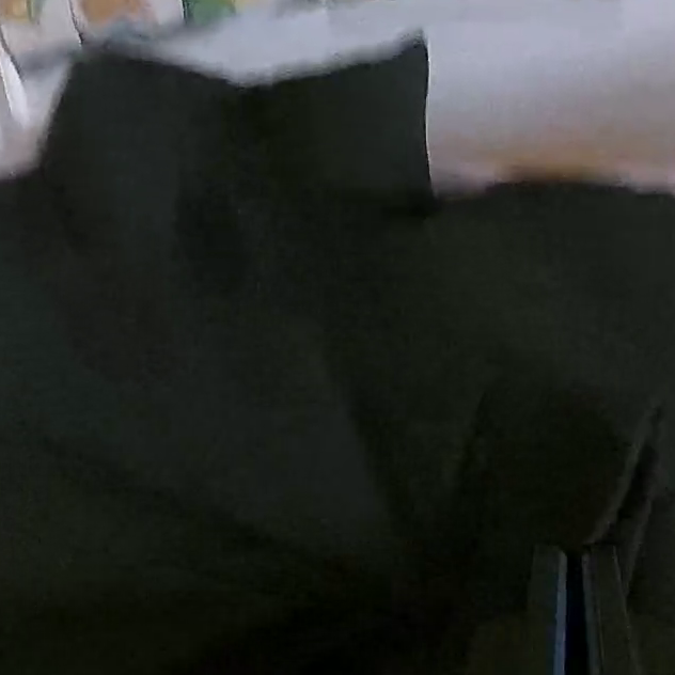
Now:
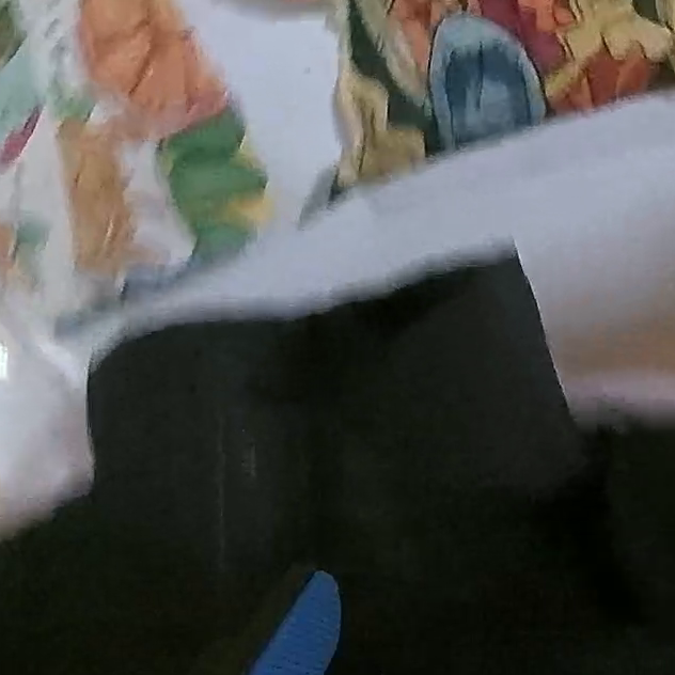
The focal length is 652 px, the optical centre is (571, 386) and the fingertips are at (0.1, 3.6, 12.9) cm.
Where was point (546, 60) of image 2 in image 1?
out of view
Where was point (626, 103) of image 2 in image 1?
out of view
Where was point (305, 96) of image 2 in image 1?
out of view
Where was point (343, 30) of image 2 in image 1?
out of view
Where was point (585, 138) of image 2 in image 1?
[503, 2]
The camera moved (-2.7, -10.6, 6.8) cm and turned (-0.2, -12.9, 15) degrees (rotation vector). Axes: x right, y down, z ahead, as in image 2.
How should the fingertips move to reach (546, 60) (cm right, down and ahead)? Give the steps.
Match in image 1: out of view, so can't triangulate
Depth ~ 24.1 cm
Right of the camera ~ -1.0 cm
Down from the camera ~ -13.2 cm
From the fingertips = (right, down, depth) - fingertips = (-1.0, -13.2, 24.1) - (0.1, 3.6, 12.9) = (-1.1, -16.8, 11.2) cm
If I closed now, would that point be between the fingertips? no
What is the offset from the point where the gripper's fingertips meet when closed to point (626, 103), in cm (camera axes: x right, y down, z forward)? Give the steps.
Match in image 1: out of view, so can't triangulate
Depth ~ 25.0 cm
Right of the camera ~ 2.3 cm
Down from the camera ~ -11.7 cm
From the fingertips = (right, down, depth) - fingertips = (2.3, -11.7, 25.0) - (0.1, 3.6, 12.9) = (2.2, -15.3, 12.1) cm
If I closed now, would that point be between the fingertips? no
